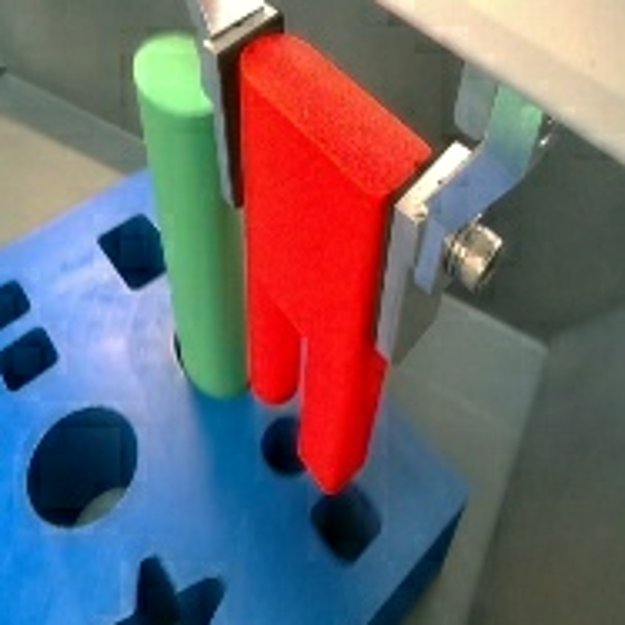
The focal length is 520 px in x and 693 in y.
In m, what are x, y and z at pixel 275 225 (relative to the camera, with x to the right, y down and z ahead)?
(-0.009, -0.017, 0.134)

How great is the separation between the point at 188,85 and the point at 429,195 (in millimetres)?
90

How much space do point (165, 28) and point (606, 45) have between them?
35.1cm

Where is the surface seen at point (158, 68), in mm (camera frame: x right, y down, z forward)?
(-48, -57, 165)

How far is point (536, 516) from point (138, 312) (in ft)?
0.637

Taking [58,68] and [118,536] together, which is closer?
[118,536]

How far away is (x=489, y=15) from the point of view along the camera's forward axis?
0.074 meters

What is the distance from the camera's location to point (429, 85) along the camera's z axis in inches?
11.47

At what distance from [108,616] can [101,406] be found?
7.0 centimetres

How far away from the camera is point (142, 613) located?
0.590 feet

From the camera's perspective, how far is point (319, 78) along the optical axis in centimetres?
12.1

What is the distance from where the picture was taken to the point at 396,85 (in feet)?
0.991

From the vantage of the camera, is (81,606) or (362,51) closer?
(81,606)

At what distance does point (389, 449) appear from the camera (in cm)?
21.0

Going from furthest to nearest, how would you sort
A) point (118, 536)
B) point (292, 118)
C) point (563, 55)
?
point (118, 536) → point (292, 118) → point (563, 55)

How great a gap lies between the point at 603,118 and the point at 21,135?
0.452m

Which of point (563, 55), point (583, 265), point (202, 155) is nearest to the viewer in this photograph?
point (563, 55)

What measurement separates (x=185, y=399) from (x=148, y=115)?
9.6 cm

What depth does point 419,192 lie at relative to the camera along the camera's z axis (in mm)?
104

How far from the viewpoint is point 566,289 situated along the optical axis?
29.3cm

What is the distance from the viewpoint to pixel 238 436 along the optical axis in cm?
21.1

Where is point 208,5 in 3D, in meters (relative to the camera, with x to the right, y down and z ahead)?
(-0.024, -0.054, 0.123)
